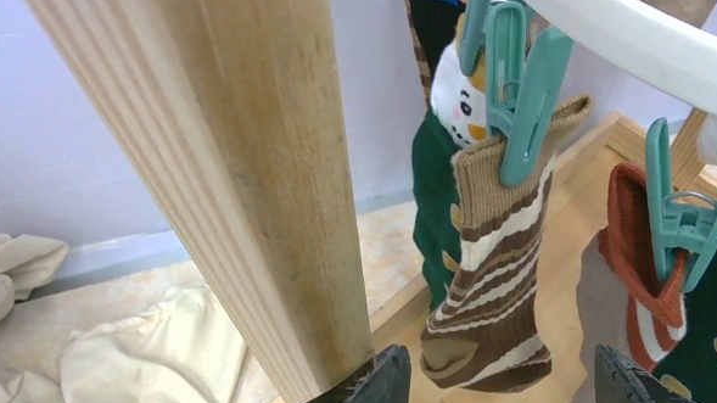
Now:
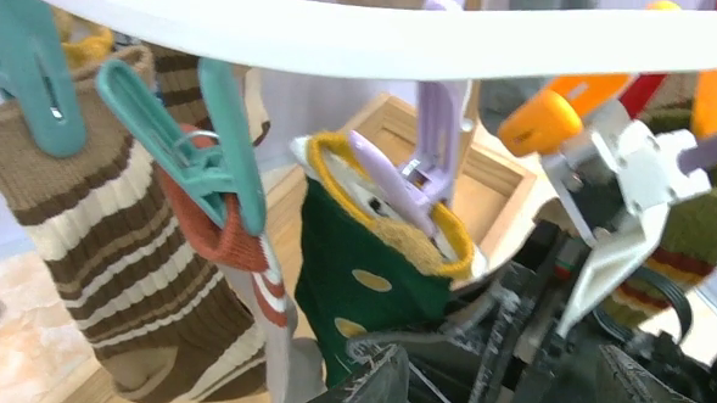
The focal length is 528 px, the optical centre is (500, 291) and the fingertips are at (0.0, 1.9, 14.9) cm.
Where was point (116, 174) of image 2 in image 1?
[529, 203]
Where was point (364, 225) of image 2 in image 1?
out of view
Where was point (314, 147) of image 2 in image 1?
out of view
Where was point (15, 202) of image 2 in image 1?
[469, 222]
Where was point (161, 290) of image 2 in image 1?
[500, 298]
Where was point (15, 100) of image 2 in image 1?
[503, 139]
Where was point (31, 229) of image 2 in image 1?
[469, 244]
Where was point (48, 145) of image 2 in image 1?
[507, 177]
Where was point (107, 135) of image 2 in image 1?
[537, 170]
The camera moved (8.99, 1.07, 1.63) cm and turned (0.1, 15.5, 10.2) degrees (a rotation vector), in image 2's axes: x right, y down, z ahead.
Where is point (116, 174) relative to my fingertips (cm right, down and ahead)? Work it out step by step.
Match in image 1: (529, 203)
Lens distortion: small
With the camera's turn undone = (529, 203) rotated by (-0.1, -15.5, -10.2) degrees = (368, 211)
Disparity in x = 368 − 116 = 252 px
Pixels from centre = 368 − 500 = -132 px
Depth = (focal length × move right − pixels from centre × move ahead) ÷ disparity = (528 × 8.99 − (-132) × 1.63) ÷ 252 = (4746.72 − (-215.16)) ÷ 252 = 4961.88 ÷ 252 = 19.7 cm
Right of the camera ≈ -14.6 cm
Down from the camera ≈ -4.4 cm
From the fingertips = (right, down, depth) − fingertips = (-14.6, -4.4, 19.7) − (0.0, 1.9, 14.9) = (-14.6, -6.3, 4.8) cm
Would the fingertips close on that exact spot? no
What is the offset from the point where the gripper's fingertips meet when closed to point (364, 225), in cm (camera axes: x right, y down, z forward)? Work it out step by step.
Match in image 1: out of view, so can't triangulate
Estimated depth ≈ 16.6 cm
Right of the camera = (x − centre x) × depth ÷ focal length = (364 − 500) × 16.6 ÷ 528 = -4.3 cm
Down from the camera = (y − centre y) × depth ÷ focal length = (225 − 291) × 16.6 ÷ 528 = -2.1 cm
From the fingertips = (right, down, depth) − fingertips = (-4.3, -2.1, 16.6) − (0.0, 1.9, 14.9) = (-4.3, -4.0, 1.7) cm
Would the fingertips close on that exact spot? no
